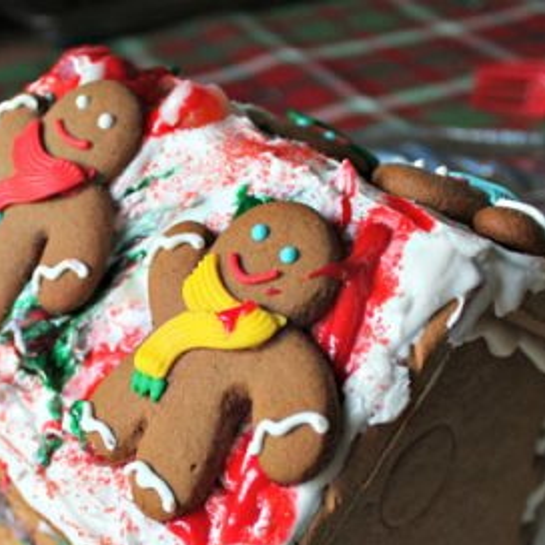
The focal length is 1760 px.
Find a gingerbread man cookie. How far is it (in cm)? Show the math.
Position in the image: (223, 359)
Edges: (147, 511), (303, 207)
Apparent size = sqrt((303 - 147)^2 + (511 - 207)^2) = 342 px
True size ≈ 8.5 cm
Depth = focal length * true size / apparent size = 1760 * 8.5 / 342 = 43.7 cm
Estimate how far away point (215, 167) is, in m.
0.472
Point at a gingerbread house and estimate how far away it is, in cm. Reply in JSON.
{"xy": [229, 483], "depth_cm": 43.9}
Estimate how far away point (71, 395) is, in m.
0.470
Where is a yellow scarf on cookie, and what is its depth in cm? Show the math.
Position in the image: (201, 327)
Edges: (133, 377), (251, 301)
Apparent size = sqrt((251 - 133)^2 + (377 - 301)^2) = 140 px
True size ≈ 3.5 cm
Depth = focal length * true size / apparent size = 1760 * 3.5 / 140 = 44.0 cm
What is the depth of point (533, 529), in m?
0.536
